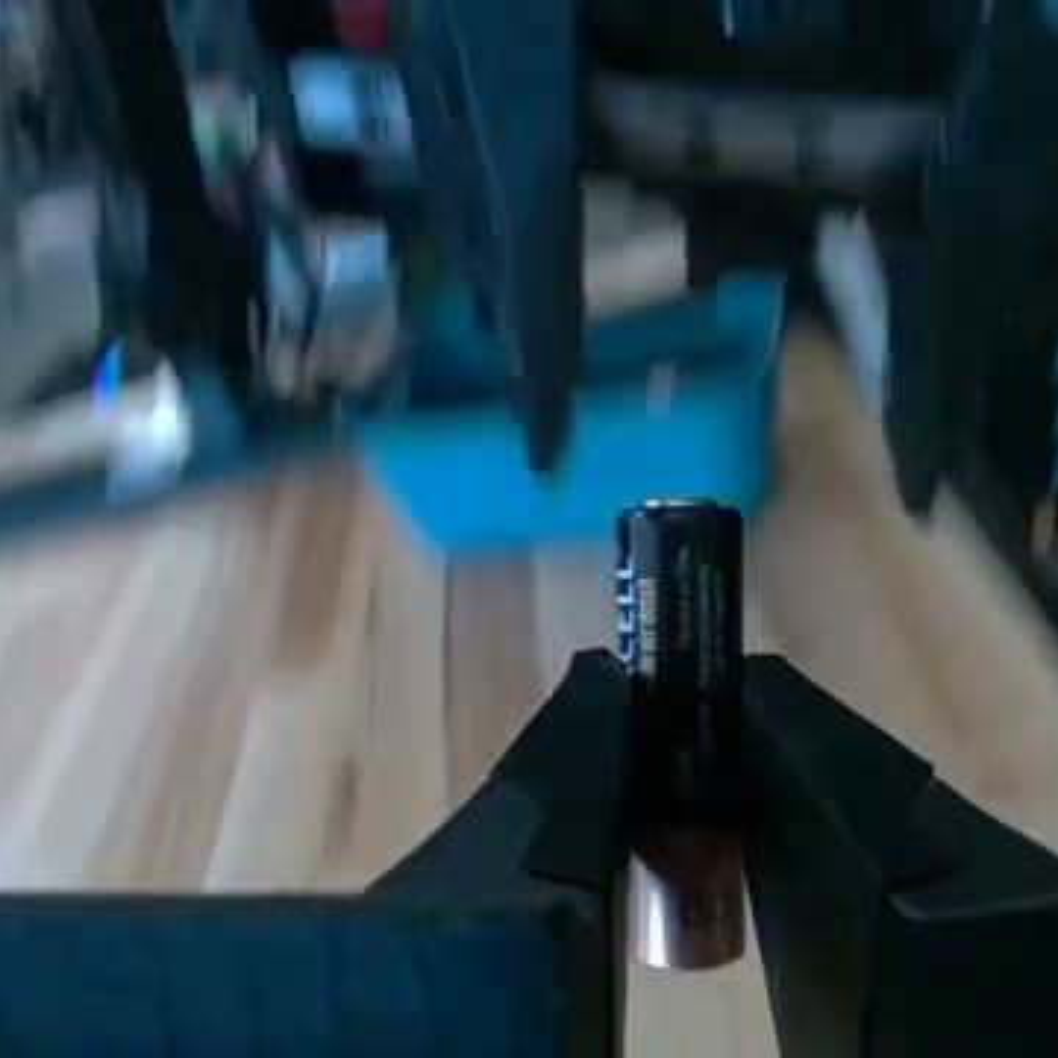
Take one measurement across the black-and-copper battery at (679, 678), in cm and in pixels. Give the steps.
Actual size ≈ 4.9 cm
Edges: (678, 500), (682, 968)
Apparent size = √((682 - 678)² + (968 - 500)²) = 468 px
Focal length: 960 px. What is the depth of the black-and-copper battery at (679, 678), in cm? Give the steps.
Distance = focal length × actual size / apparent size = 960 × 4.9 / 468 = 10.1 cm
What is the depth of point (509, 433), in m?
0.407
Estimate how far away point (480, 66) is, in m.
0.143
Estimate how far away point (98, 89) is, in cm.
43.7
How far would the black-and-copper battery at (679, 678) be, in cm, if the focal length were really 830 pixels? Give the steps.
Distance = focal length × actual size / apparent size = 830 × 4.9 / 468 = 8.7 cm
